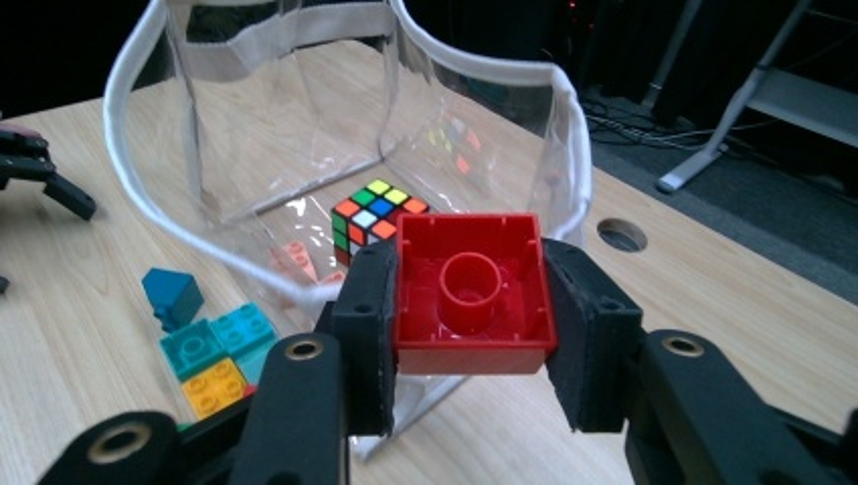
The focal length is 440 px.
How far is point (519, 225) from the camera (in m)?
0.11
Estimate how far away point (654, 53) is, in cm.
195.9
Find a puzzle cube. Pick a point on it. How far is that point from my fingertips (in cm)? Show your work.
Where the fingertips would meet: pixel (463, 268), depth ~ 11.2 cm
Puzzle cube: pixel (365, 217), depth ~ 33.4 cm
Ahead = object depth - fingertip depth = 33.4 - 11.2 = 22.2 cm
Right of the fingertips ~ -5.6 cm
Down from the fingertips ~ -2.6 cm
Distance = sqrt(ahead**2 + right**2 + down**2) = sqrt(22.2**2 + (-5.6)**2 + (-2.6)**2) = 23.0 cm
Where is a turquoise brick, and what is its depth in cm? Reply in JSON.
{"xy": [191, 348], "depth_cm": 28.9}
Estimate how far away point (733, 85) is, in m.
1.78
